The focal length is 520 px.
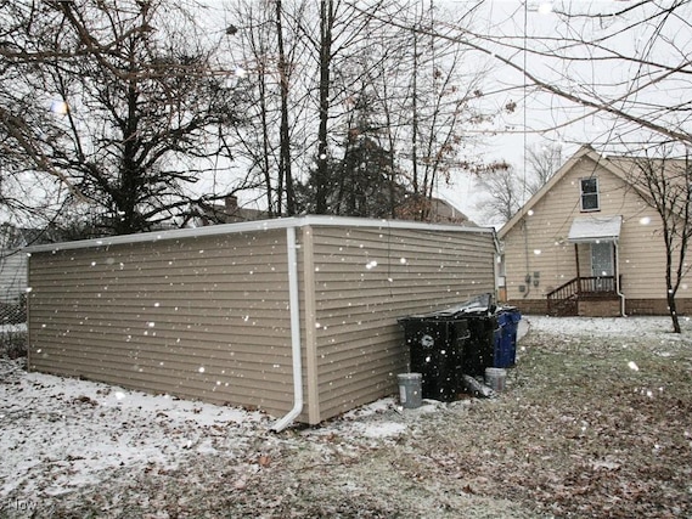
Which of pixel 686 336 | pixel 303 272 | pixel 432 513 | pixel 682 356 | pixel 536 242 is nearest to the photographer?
pixel 432 513

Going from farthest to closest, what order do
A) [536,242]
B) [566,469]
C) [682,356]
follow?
1. [536,242]
2. [682,356]
3. [566,469]

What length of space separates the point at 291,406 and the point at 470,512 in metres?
3.24

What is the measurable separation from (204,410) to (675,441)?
613cm

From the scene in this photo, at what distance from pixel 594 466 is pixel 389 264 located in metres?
4.21

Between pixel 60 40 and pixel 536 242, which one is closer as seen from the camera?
pixel 60 40

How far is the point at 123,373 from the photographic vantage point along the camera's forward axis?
9.42 m

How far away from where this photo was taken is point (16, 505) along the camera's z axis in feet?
15.4

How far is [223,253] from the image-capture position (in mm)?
7932

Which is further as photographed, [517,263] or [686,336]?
[517,263]

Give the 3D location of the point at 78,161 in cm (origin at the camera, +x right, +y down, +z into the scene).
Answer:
(-642, -236, 1257)

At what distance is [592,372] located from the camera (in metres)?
9.30

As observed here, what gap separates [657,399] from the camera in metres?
7.49

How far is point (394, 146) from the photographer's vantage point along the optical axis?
57.1 ft

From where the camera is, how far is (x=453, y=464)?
17.4 ft

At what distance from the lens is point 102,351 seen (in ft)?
32.3

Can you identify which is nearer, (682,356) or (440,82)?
(682,356)

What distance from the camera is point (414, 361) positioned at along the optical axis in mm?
7890

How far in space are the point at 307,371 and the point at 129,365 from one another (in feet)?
13.8

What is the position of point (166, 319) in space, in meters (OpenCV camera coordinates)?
(-3.02, 1.00, 8.75)

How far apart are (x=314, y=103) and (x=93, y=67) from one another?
650 centimetres

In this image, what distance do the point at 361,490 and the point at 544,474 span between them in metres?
1.80

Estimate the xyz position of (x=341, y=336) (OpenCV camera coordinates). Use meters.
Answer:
(-0.07, 1.08, 7.28)
